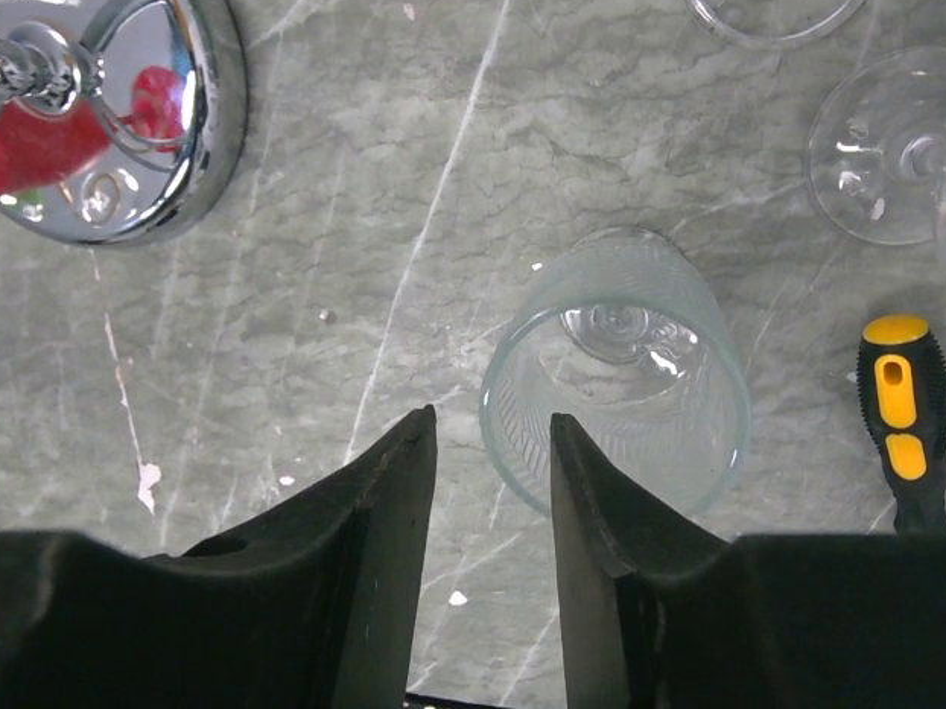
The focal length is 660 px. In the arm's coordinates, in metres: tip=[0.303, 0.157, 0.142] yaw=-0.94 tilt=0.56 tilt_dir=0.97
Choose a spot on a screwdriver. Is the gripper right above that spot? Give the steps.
Screwdriver: pixel (904, 382)
Going straight down, the gripper lands at: (569, 279)
Error right in the image ≈ 0.124 m
Error up in the image ≈ -0.026 m
Image right, in the arm's axes = (cos(yaw), sin(yaw)) = (cos(-0.94), sin(-0.94)) = (0.590, -0.808)
Image up, in the arm's axes = (-sin(yaw), cos(yaw)) = (0.808, 0.590)
Move = error right × image right + error up × image up = 0.124 × (0.590, -0.808) + (-0.026) × (0.808, 0.590) = (0.052, -0.116) m
Target = tip + move = (0.303, 0.157) + (0.052, -0.116) = (0.355, 0.041) m
Length of the move = √(0.052² + (-0.116)²) = 0.127 m
Lined up (within 0.02 m)? 0.127 ≥ 0.02, so no
